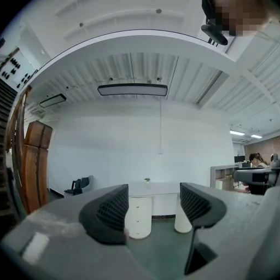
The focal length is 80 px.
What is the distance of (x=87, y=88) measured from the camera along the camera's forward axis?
155.7 cm

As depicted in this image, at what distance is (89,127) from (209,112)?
2.837 m

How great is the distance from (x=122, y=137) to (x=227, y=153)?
7.896 feet

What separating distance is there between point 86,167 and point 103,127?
2.883 feet

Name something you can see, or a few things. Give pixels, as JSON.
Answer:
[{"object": "black chair", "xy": [80, 186]}]

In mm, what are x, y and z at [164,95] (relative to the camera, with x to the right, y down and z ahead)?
(387, -736, 1213)

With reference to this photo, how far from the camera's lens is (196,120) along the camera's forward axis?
5.062 ft

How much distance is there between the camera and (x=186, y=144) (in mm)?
1439

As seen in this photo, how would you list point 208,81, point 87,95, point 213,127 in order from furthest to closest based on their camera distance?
point 87,95, point 213,127, point 208,81

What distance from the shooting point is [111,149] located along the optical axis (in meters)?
1.548

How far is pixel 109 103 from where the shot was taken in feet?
6.001

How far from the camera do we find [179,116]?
1594 mm

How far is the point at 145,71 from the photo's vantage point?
1.141m

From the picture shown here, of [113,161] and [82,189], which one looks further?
[113,161]

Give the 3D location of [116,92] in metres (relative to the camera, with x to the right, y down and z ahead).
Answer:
(-0.412, -0.781, 1.272)

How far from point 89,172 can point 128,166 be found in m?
0.819

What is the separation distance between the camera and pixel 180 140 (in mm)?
1470

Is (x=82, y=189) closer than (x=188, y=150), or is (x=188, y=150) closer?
(x=82, y=189)
